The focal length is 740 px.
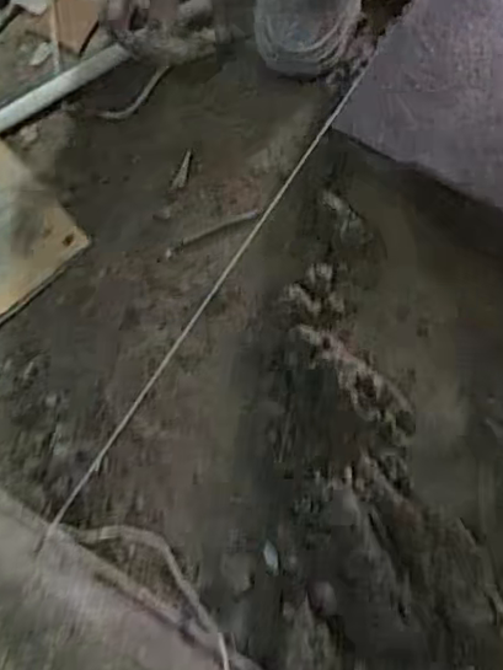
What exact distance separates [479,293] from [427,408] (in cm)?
10.4

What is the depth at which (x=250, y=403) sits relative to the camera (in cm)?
63.4

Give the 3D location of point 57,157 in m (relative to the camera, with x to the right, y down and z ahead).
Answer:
(-0.181, -0.168, 0.699)

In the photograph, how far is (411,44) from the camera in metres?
0.641

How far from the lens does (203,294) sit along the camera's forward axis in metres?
0.660

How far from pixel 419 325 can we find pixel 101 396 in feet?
0.878

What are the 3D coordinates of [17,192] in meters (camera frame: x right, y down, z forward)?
(-0.212, -0.134, 0.692)

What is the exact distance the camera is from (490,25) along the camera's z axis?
2.099 ft

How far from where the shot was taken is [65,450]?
639 millimetres

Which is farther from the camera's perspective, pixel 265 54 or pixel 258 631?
pixel 265 54

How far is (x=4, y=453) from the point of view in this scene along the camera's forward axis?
64.2 cm

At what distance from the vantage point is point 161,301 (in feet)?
2.180

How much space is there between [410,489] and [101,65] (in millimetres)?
478

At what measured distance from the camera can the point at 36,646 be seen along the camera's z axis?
547mm

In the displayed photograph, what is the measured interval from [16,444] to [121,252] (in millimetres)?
172

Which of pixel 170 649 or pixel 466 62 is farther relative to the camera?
pixel 466 62

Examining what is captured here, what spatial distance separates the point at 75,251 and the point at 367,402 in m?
0.290

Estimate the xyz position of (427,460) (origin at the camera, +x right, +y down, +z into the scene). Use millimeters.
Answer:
(138, 92, 601)

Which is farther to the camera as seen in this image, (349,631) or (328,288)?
(328,288)

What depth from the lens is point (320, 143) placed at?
25.13 inches

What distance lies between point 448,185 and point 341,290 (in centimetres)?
13.1
